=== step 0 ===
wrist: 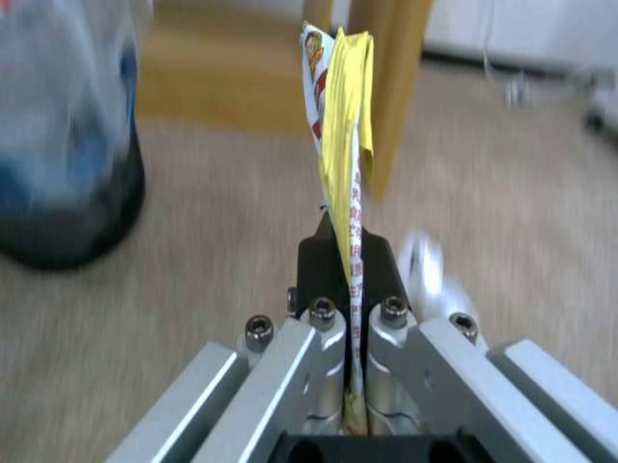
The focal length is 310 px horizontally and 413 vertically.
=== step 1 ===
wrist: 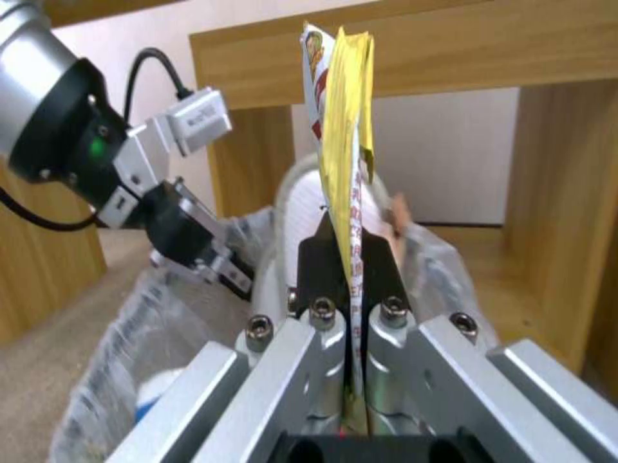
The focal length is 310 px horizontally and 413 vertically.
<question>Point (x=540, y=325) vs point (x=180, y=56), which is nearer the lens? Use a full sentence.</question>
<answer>Out of point (x=540, y=325) and point (x=180, y=56), closest to the camera is point (x=540, y=325).</answer>
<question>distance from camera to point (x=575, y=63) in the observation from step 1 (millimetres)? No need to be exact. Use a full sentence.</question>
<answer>Seen from the camera, point (x=575, y=63) in the observation from step 1 lies at a depth of 353 mm.</answer>
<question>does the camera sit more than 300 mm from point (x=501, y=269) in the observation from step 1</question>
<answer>yes</answer>
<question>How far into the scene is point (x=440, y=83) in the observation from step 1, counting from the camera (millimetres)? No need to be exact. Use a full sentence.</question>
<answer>The photo places point (x=440, y=83) in the observation from step 1 at a depth of 399 mm.</answer>
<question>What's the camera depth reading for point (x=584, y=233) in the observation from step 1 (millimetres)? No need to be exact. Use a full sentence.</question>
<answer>The camera sees point (x=584, y=233) in the observation from step 1 at a depth of 437 mm.</answer>
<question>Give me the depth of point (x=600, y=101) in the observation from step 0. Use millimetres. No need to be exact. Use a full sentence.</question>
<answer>The scene depth at point (x=600, y=101) in the observation from step 0 is 908 mm.</answer>
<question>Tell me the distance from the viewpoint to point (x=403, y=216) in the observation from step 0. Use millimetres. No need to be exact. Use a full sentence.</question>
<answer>Along the camera's viewing axis, point (x=403, y=216) in the observation from step 0 is 546 mm out.</answer>
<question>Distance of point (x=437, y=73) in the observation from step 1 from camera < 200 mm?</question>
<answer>no</answer>
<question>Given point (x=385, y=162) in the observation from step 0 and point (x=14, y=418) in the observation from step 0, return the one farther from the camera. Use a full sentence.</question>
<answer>Looking at point (x=385, y=162) in the observation from step 0 and point (x=14, y=418) in the observation from step 0, the one further back is point (x=385, y=162) in the observation from step 0.</answer>
